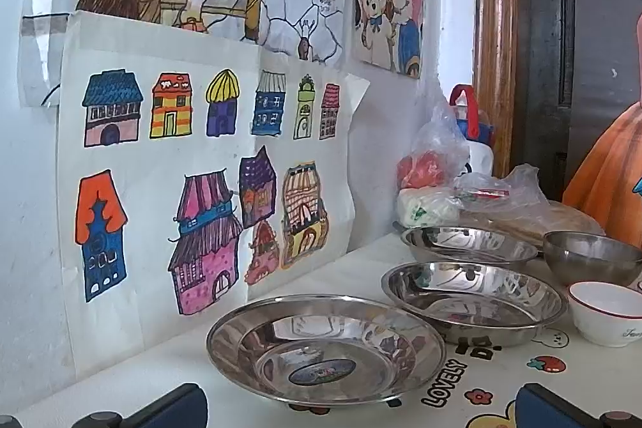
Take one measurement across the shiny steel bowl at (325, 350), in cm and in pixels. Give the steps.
Real size ≈ 16.2 cm
Opposite edges: (207, 351), (444, 351)
Size in pixels = 444 - 207 = 237 px
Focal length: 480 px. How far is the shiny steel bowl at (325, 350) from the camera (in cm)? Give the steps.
Distance from the camera = focal length * real size / size in pixels = 480 * 16.2 / 237 = 32.8 cm
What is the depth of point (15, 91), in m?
0.203
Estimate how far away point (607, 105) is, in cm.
90.6
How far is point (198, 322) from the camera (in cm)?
38.9
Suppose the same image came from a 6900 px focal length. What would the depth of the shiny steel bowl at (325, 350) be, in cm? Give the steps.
Distance from the camera = focal length * real size / size in pixels = 6900 * 16.2 / 237 = 471.6 cm
